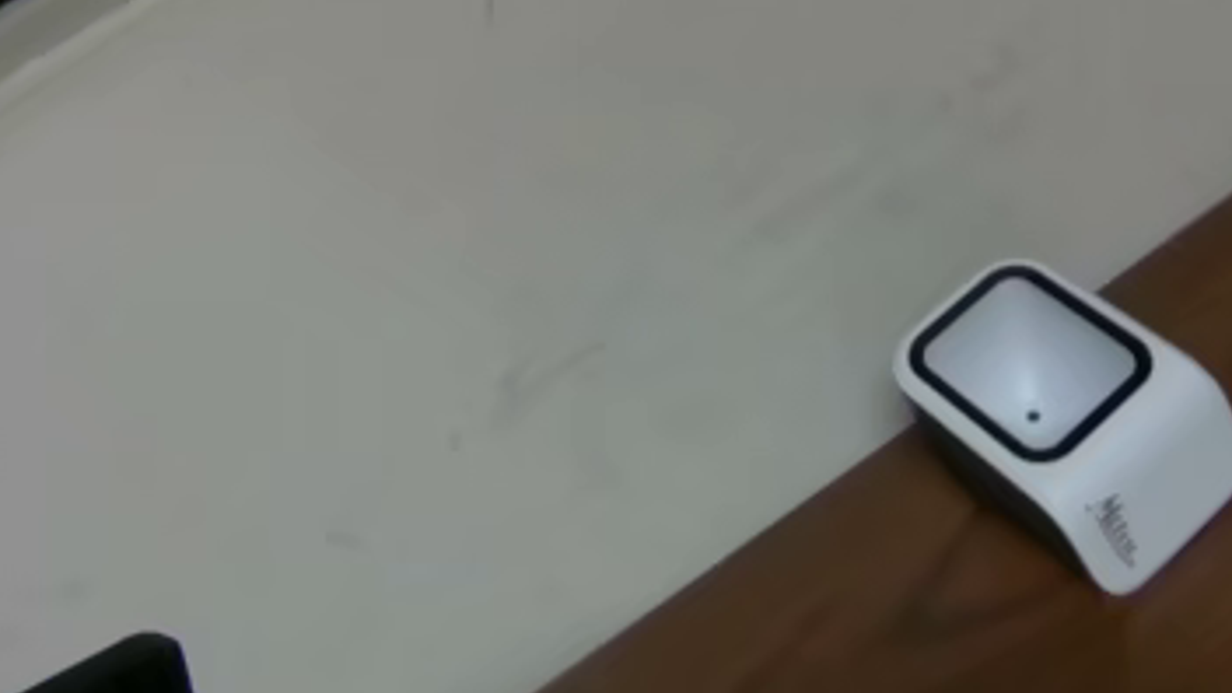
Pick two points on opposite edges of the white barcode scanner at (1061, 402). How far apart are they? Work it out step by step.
Actual span ~ 13.4 cm
Edges: (957, 298), (1192, 533)
Apparent span = sqrt((1192 - 957)**2 + (533 - 298)**2) = 332 px
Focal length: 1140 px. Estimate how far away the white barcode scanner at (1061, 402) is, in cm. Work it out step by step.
Distance = focal length * actual span / apparent span = 1140 * 13.4 / 332 = 46.0 cm
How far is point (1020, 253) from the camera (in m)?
0.571
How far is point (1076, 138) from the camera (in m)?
0.557
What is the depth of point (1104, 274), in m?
0.597
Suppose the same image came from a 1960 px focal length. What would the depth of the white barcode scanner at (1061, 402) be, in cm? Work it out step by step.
Distance = focal length * actual span / apparent span = 1960 * 13.4 / 332 = 79.1 cm
